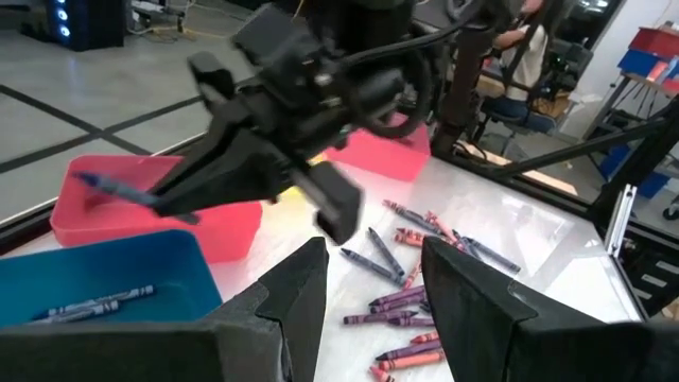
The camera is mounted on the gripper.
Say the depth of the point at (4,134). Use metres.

About 1.62 metres from the camera.

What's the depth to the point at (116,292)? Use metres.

The point at (116,292) sits about 0.32 metres away.

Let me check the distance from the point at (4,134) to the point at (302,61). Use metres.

Straight line: 2.13 metres.

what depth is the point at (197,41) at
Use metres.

It's 3.49 metres away.

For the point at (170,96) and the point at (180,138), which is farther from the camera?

The point at (170,96) is more distant.

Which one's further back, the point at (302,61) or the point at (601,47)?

It would be the point at (601,47).

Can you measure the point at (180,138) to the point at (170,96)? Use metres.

Just about 0.60 metres.

